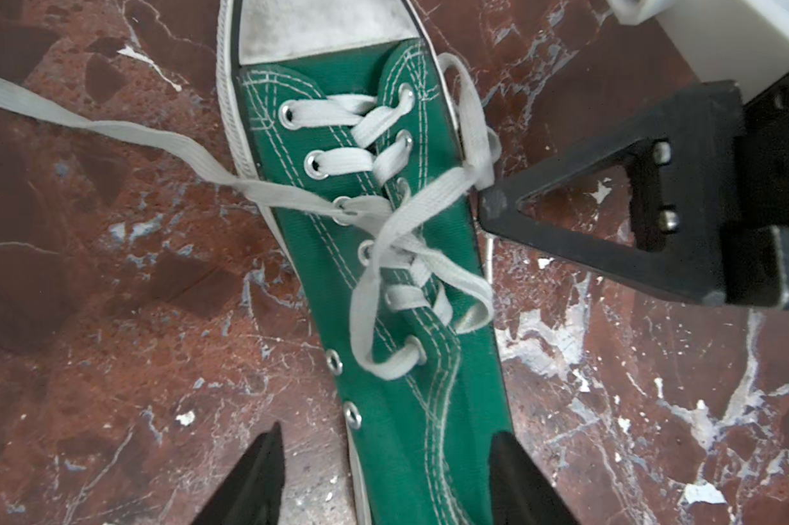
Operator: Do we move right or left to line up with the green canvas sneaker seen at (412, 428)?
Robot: Right
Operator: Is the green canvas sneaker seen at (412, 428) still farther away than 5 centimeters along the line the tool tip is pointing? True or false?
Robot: False
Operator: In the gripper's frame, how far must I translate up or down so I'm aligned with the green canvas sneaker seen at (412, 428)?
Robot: Down: 3.5 centimeters
